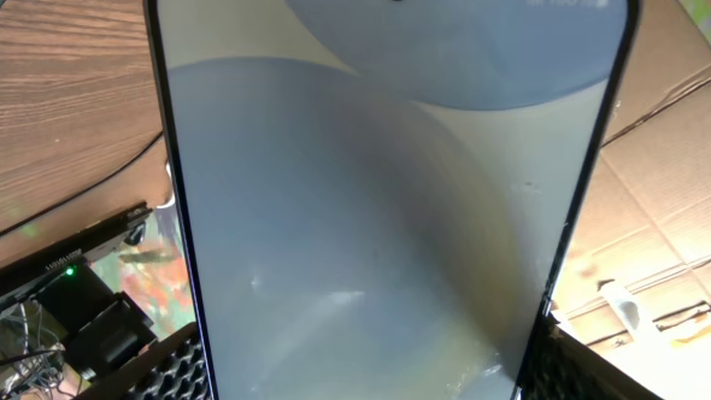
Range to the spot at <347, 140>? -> 6.8cm
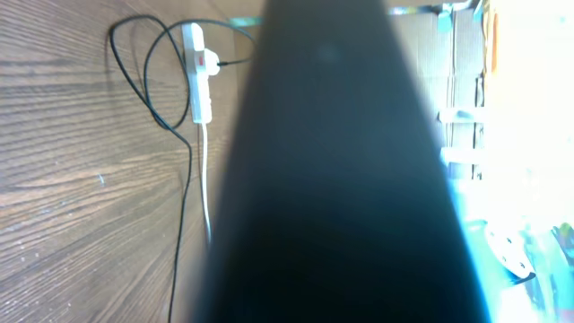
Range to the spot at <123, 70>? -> 40.1cm
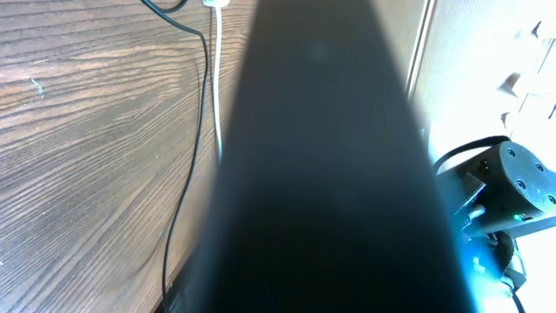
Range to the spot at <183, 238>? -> 48.3cm
